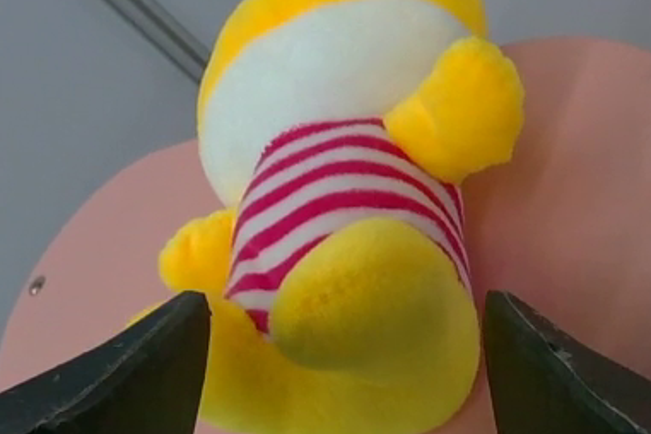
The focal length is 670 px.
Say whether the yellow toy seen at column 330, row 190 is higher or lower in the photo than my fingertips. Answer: Higher.
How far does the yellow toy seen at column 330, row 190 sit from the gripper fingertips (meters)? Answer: 0.028 m.
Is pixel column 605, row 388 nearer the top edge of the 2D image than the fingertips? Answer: No.
